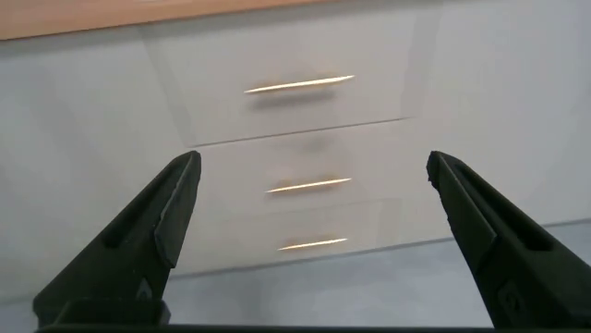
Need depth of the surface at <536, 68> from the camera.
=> 0.541 meters.
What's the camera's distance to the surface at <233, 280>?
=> 0.902 meters.
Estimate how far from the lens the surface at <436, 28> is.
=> 0.466 meters.
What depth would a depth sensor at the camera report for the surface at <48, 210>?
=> 0.651 meters.
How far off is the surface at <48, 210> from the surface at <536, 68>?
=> 1.014 meters.
